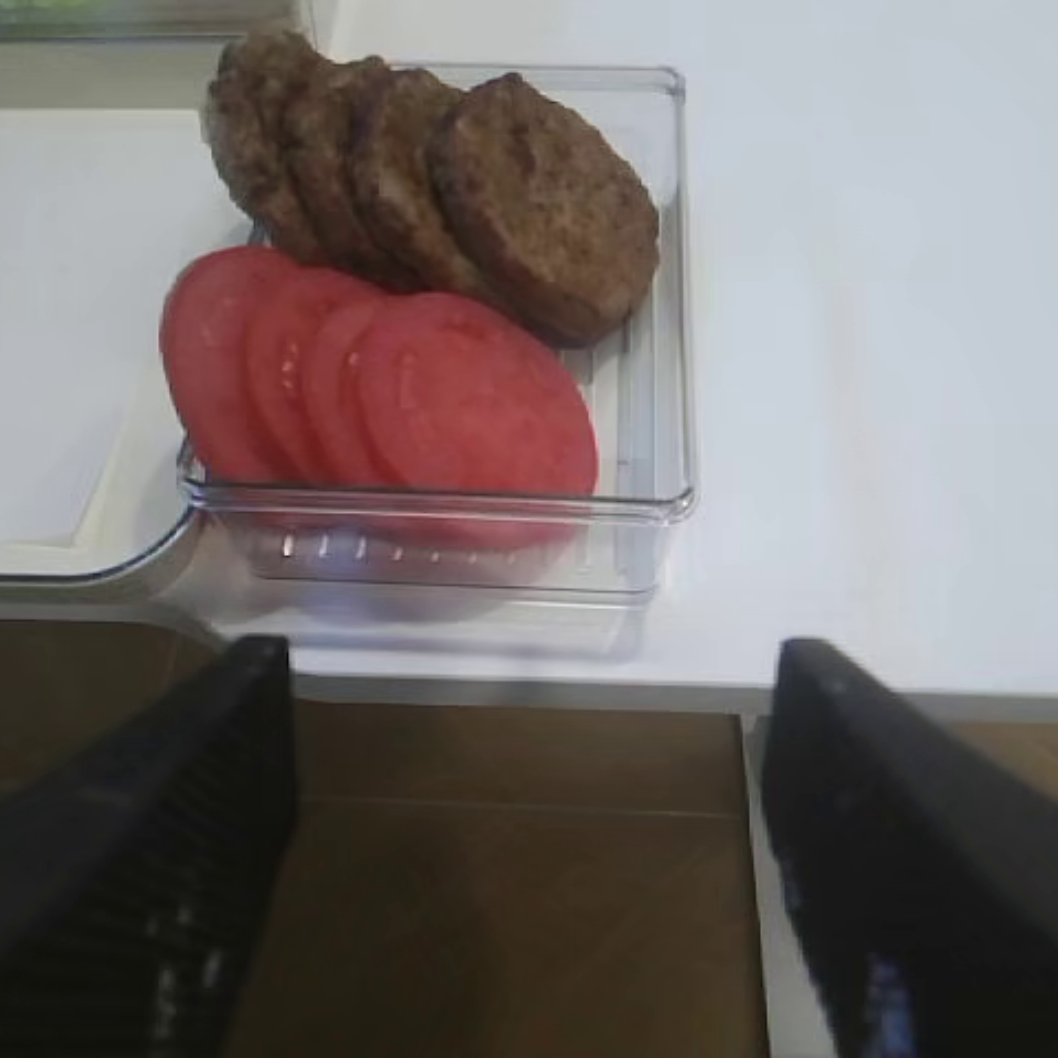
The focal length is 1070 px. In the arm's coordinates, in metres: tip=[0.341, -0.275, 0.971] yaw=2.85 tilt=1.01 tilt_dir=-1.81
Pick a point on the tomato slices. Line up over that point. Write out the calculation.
Tomato slices: at (378, 397)
Going straight down, the gripper lands at: (574, 1002)
Error right in the picture ≈ -0.049 m
Error up in the picture ≈ 0.139 m
Picture right, in the arm's axes = (cos(yaw), sin(yaw)) = (cos(2.85), sin(2.85)) = (-0.958, 0.287)
Picture up, in the arm's axes = (-sin(yaw), cos(yaw)) = (-0.287, -0.958)
Move = error right · picture right + error up · picture up = -0.049 · (-0.958, 0.287) + 0.139 · (-0.287, -0.958) = (0.007, -0.147) m
Goal = tip + move = (0.341, -0.275) + (0.007, -0.147) = (0.348, -0.422) m
Length of the move = √(0.007² + (-0.147)²) = 0.147 m
Lined up already (within 0.02 m)? 0.147 ≥ 0.02, so no
